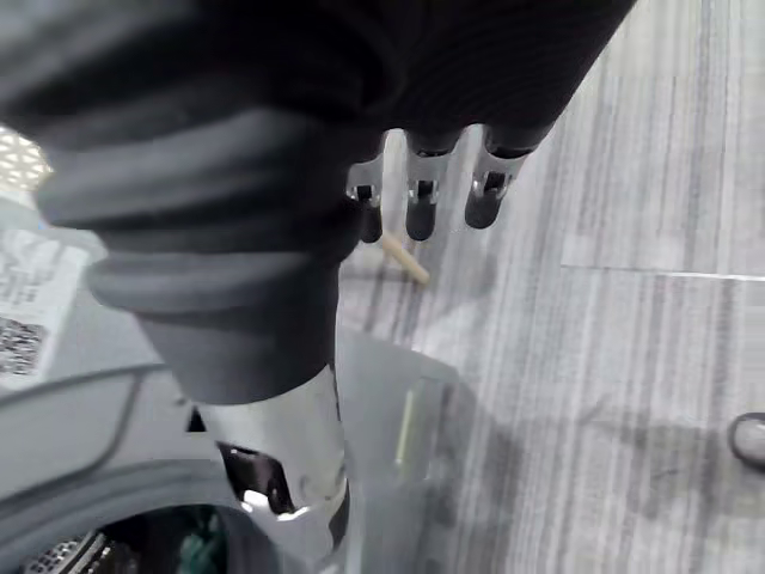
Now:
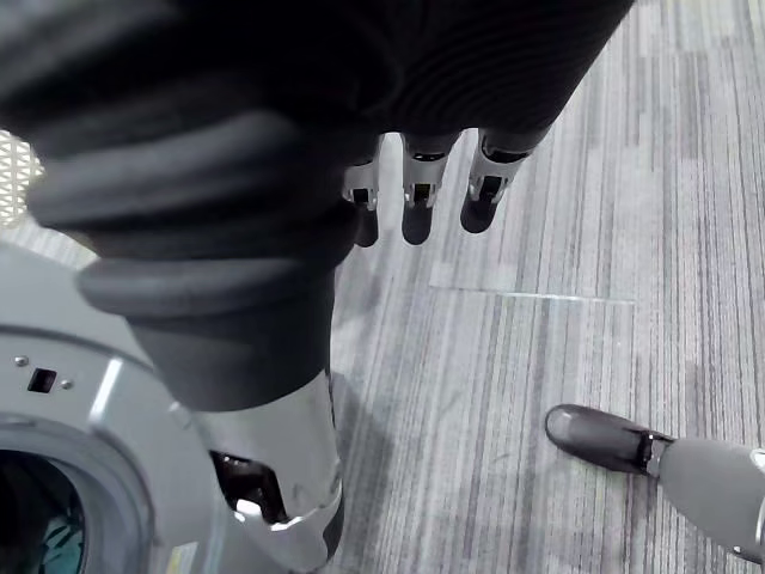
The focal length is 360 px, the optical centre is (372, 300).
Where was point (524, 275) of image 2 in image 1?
[695, 250]
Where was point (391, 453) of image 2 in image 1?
[520, 460]
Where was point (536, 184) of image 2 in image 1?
[706, 133]
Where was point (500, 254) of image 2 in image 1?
[660, 224]
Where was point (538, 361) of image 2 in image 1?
[717, 360]
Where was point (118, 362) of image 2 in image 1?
hidden
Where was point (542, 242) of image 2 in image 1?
[718, 207]
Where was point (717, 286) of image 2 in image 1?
out of view
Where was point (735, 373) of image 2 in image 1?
out of view
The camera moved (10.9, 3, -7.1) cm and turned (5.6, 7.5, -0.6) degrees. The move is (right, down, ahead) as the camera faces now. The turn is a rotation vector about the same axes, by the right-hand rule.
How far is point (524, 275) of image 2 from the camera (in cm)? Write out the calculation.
Match in image 1: (695, 250)
Lens distortion: small
With the camera's turn undone = (695, 250) rotated by (-5.6, -7.5, 0.6) degrees = (617, 291)
Parallax in x = 617 - 524 = 93 px
Pixels from centre = 617 - 372 = 245 px
Depth = (focal length * move right - pixels from centre * move ahead) / parallax = (360 * 10.9 - 245 * (-7.1)) / 93 = (3924 - (-1739.5)) / 93 = 5663.5 / 93 = 60.9 cm
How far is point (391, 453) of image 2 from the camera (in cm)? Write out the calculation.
Match in image 1: (520, 460)
Lens distortion: small
With the camera's turn undone = (520, 460) rotated by (-5.6, -7.5, 0.6) degrees = (471, 497)
Parallax in x = 471 - 391 = 80 px
Pixels from centre = 471 - 372 = 99 px
Depth = (focal length * move right - pixels from centre * move ahead) / parallax = (360 * 10.9 - 99 * (-7.1)) / 80 = (3924 - (-702.9)) / 80 = 4626.9 / 80 = 57.8 cm
